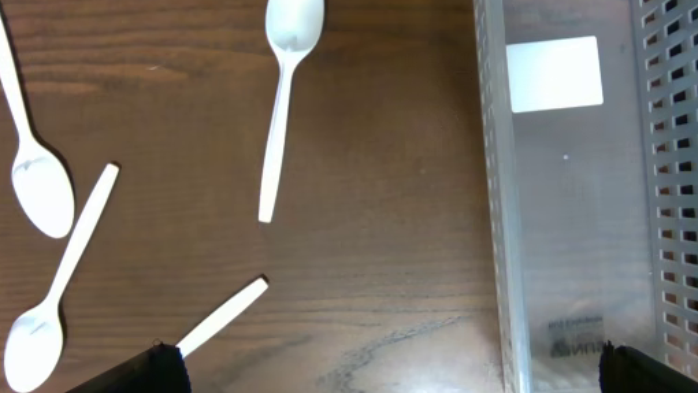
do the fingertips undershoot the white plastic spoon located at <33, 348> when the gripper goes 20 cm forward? no
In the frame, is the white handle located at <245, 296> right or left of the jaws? left
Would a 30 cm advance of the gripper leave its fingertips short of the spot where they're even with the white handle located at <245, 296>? no
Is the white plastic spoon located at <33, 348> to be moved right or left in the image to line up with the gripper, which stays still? right
